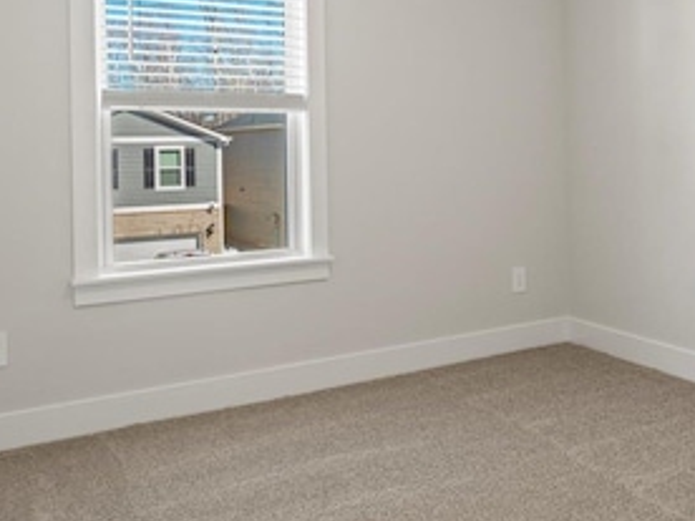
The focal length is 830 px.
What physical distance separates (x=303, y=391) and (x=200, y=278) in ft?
2.29

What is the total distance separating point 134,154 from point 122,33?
1.67 feet

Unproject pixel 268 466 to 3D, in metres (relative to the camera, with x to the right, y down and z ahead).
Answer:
(-0.25, 0.70, 3.11)

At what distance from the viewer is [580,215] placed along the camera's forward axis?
174 inches

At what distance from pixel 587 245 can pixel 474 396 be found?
1186 mm

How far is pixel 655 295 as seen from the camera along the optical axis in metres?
3.92

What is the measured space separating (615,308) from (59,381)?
2.56 m

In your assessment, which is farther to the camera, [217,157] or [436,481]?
[217,157]

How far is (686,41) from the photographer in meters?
3.53

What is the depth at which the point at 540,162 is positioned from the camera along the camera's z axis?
14.3 feet

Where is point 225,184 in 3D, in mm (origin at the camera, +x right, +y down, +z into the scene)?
(-546, -367, 4031)

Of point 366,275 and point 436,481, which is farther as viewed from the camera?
point 366,275

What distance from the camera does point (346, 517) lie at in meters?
2.67

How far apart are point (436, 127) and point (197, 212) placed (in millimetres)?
1193

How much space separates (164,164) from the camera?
381 centimetres

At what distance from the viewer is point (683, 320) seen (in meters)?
3.76

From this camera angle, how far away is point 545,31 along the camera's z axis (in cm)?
429

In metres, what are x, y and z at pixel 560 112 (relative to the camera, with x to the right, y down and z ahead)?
(1.17, -0.81, 4.40)

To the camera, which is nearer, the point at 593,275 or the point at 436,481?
the point at 436,481

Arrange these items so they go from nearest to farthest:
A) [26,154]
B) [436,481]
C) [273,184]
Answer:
[436,481] → [26,154] → [273,184]

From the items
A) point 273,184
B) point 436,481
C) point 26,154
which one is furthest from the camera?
point 273,184

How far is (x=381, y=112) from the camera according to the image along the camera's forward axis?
397 centimetres

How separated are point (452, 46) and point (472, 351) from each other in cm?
155
